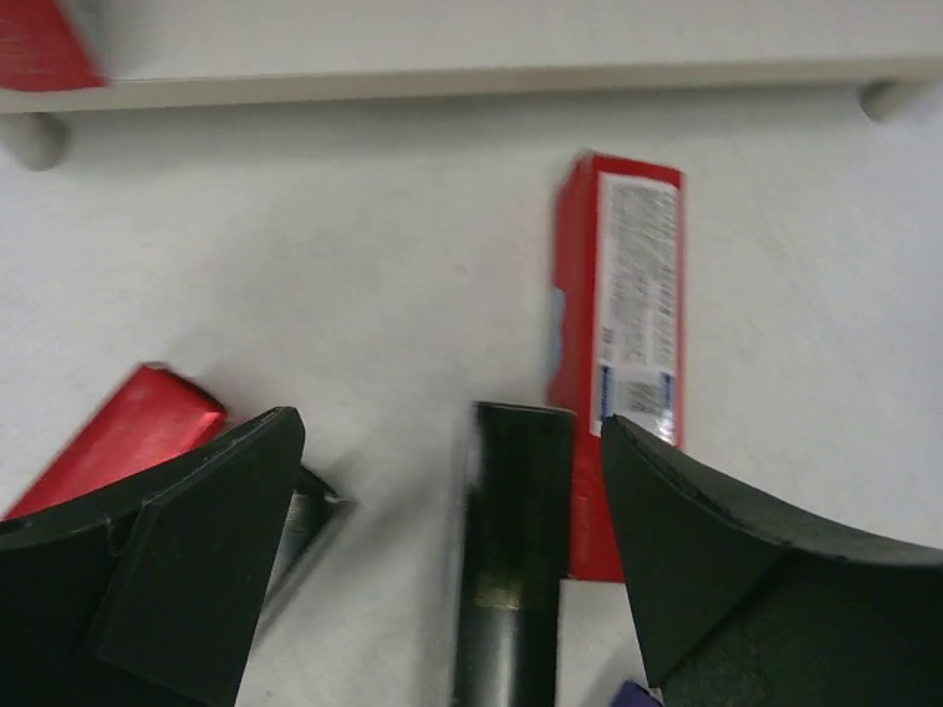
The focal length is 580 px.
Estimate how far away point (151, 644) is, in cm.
8.2
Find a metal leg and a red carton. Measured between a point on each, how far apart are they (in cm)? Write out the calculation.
Metal leg: pixel (34, 139), depth ≈ 24.8 cm
Red carton: pixel (621, 229), depth ≈ 25.8 cm
Gap across the image ≈ 25.9 cm
Depth gap = 25.8 − 24.8 = 1.0 cm
Straight-line distance = √(gap across the image² + depth gap²) = √(25.9² + 1.0²) = 25.9 cm
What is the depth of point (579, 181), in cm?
26.7
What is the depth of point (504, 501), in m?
0.216
